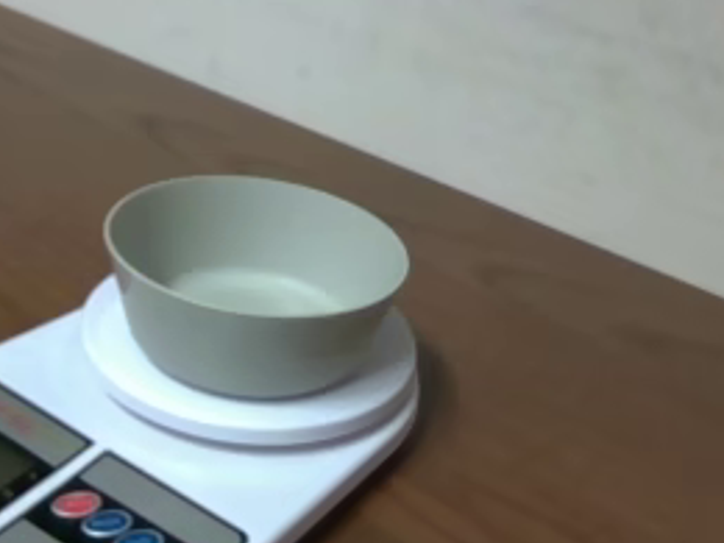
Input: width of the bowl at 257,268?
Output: 0.11 m
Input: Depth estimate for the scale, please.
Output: 0.32 m
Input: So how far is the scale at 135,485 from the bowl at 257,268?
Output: 0.13 m
